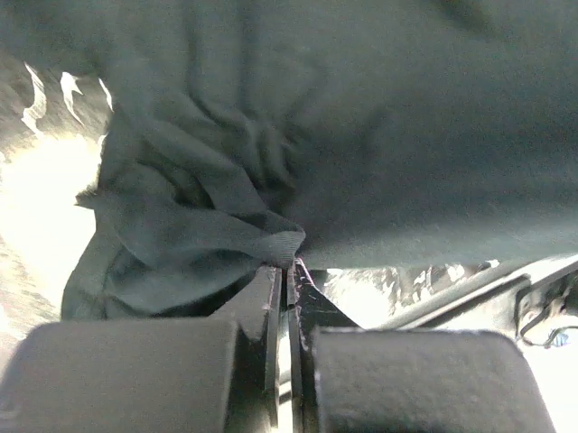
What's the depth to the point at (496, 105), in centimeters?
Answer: Approximately 23.4cm
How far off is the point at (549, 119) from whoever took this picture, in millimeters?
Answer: Approximately 219mm
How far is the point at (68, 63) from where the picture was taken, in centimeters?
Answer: Approximately 19.9cm
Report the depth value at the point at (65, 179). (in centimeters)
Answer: Approximately 21.5cm
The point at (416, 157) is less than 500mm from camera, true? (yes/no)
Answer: Yes
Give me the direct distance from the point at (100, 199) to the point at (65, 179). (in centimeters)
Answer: Approximately 2.4cm
